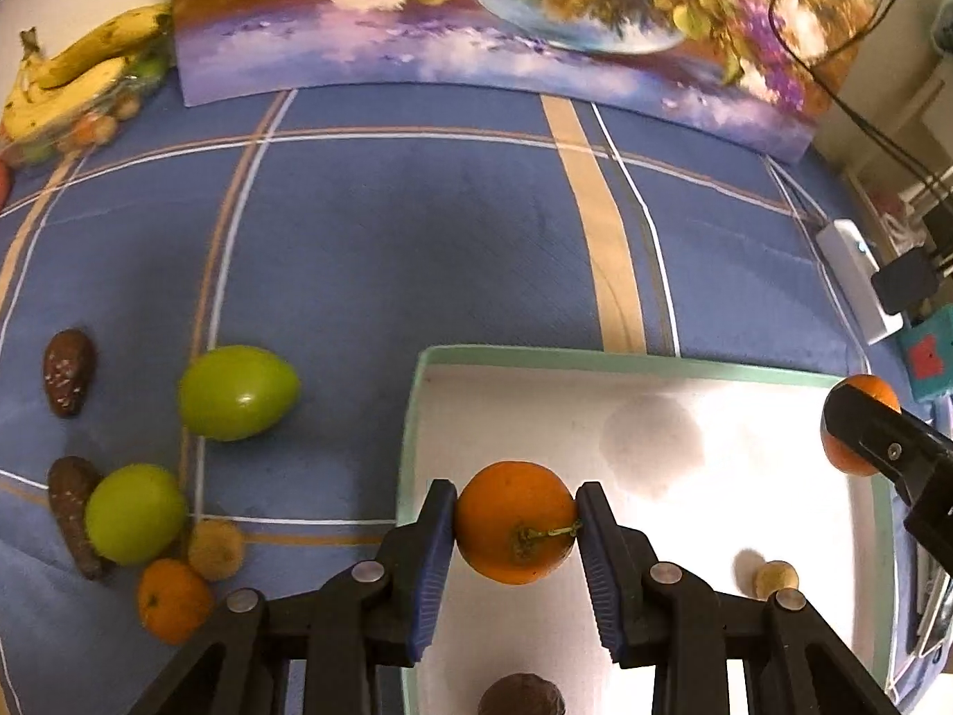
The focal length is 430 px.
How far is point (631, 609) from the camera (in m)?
0.07
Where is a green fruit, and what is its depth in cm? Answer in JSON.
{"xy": [235, 390], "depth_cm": 13.6}
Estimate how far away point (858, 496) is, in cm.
21.3
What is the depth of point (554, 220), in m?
0.23
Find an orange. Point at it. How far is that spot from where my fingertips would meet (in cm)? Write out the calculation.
Where the fingertips would meet: pixel (509, 489), depth ≈ 13.1 cm
Orange: pixel (513, 515), depth ≈ 9.9 cm
Forward = object depth - fingertip depth = 9.9 - 13.1 = -3.2 cm
Right of the fingertips ≈ 0.1 cm
Down from the fingertips ≈ -0.2 cm
Distance = sqrt(forward^2 + right^2 + down^2) = sqrt((-3.2)^2 + 0.1^2 + (-0.2)^2) = 3.2 cm
